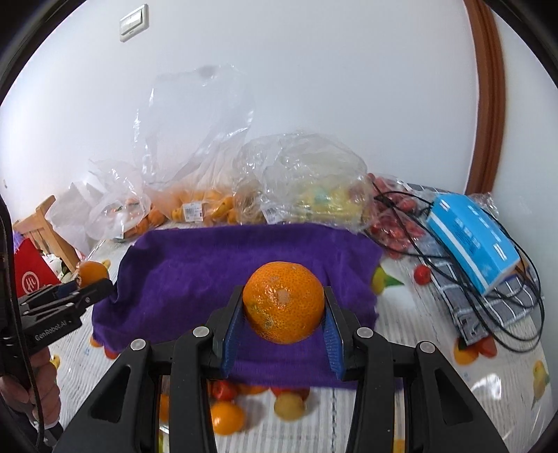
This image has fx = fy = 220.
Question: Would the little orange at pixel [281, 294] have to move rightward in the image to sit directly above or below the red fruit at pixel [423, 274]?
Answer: yes

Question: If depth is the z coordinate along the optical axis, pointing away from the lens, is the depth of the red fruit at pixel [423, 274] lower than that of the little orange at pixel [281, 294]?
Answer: no

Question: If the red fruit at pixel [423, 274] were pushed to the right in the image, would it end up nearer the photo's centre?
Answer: no

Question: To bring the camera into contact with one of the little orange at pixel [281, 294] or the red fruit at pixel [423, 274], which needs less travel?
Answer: the little orange

